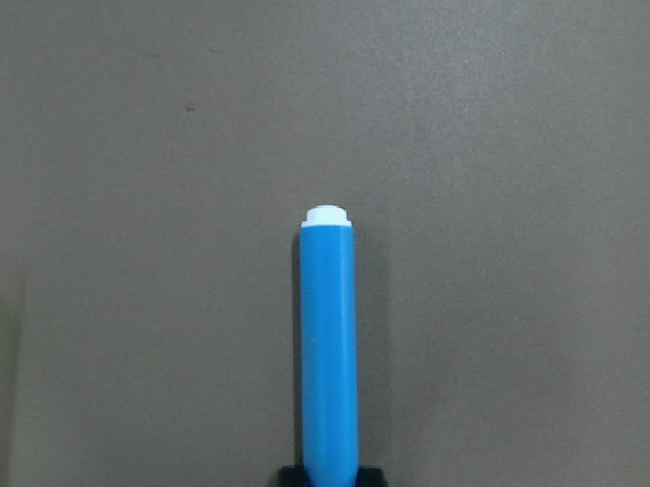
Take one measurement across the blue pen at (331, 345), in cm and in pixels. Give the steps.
Real size ≈ 1.5 cm
Endpoints: (301, 346), (354, 345)
Apparent size = √((354 − 301)² + (346 − 345)²) = 53 px
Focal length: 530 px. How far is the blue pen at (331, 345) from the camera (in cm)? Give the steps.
Depth = focal length × real size ÷ apparent size = 530 × 1.5 ÷ 53 = 15.0 cm
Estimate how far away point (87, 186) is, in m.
0.17
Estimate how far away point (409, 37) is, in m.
0.17
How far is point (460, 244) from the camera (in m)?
0.16
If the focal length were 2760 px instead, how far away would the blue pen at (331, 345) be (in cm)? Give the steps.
Depth = focal length × real size ÷ apparent size = 2760 × 1.5 ÷ 53 = 78.1 cm
